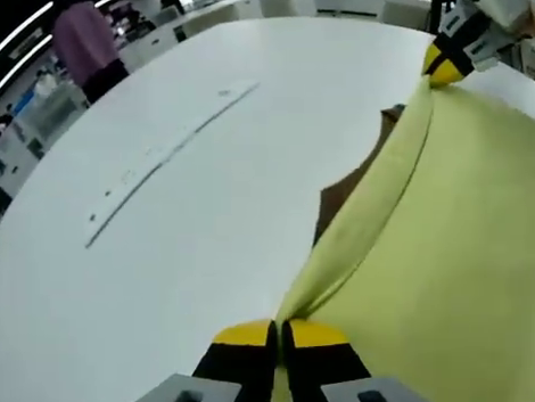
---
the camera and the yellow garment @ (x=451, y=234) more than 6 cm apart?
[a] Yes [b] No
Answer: a
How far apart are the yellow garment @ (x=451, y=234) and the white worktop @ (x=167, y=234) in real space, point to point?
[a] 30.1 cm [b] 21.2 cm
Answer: b
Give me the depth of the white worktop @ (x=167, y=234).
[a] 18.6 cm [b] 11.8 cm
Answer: a
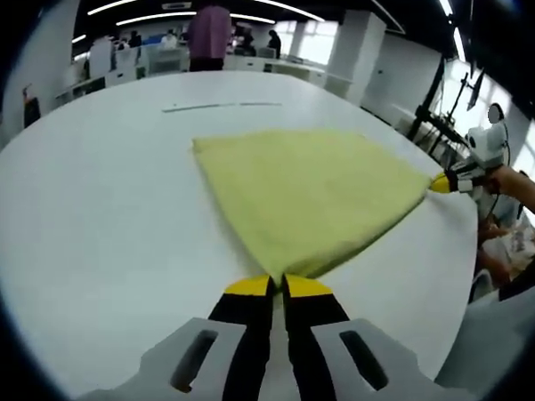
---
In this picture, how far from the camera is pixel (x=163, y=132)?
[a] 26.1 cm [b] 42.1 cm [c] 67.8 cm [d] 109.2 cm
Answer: a
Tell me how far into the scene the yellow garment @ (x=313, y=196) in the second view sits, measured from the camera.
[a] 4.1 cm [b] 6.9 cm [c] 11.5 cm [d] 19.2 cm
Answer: d
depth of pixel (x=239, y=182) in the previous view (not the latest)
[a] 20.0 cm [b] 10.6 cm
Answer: a
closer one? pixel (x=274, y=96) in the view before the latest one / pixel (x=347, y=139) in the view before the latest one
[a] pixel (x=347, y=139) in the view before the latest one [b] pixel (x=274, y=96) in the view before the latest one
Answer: a
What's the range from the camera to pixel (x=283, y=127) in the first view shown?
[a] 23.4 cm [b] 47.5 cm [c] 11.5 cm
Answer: a
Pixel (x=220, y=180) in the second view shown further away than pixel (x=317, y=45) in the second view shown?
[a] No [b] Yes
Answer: a
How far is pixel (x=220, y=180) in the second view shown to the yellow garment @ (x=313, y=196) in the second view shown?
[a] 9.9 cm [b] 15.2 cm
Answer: a
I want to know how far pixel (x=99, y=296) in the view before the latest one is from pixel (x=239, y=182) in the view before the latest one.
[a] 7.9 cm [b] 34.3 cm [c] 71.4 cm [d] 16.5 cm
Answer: d
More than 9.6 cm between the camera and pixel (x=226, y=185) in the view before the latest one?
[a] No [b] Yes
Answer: b
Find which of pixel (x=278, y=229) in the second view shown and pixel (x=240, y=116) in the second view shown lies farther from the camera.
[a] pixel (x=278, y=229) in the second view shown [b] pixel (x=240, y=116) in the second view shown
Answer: b
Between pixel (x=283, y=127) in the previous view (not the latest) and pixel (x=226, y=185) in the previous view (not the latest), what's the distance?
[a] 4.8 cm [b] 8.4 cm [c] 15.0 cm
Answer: b
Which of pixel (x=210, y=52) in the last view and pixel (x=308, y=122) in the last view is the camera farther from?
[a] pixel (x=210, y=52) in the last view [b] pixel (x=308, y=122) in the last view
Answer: a
